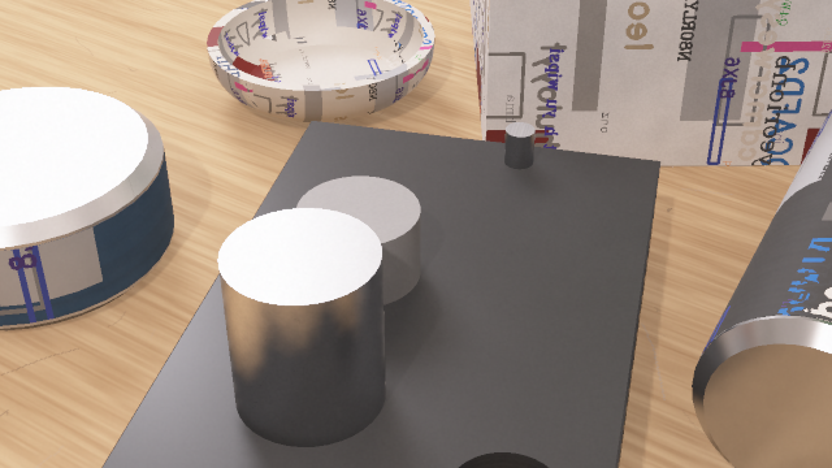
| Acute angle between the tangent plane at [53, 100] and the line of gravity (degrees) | 90 |
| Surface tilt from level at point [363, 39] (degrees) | 40 |
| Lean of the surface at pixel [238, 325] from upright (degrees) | 0 |
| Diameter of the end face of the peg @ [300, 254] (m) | 0.034 |
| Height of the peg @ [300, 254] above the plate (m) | 0.039 |
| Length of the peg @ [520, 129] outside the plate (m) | 0.011 |
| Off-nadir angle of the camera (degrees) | 55 |
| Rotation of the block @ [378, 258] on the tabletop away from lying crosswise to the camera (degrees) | 77 |
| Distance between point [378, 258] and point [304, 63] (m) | 0.222 |
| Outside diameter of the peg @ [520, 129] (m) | 0.008 |
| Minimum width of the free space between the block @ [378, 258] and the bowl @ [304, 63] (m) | 0.032 |
